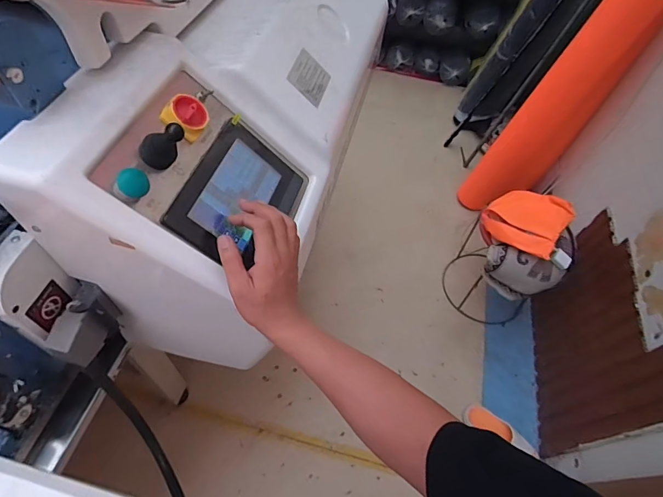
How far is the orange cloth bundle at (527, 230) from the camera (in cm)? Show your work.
Endpoints: (488, 204), (562, 232)
Physical span ≈ 28.8 cm
Span in the image = √((562 - 488)² + (232 - 204)²) = 79 px
Focal length ≈ 400 px
Depth = focal length × physical span / span in the image = 400 × 28.8 / 79 = 145.8 cm
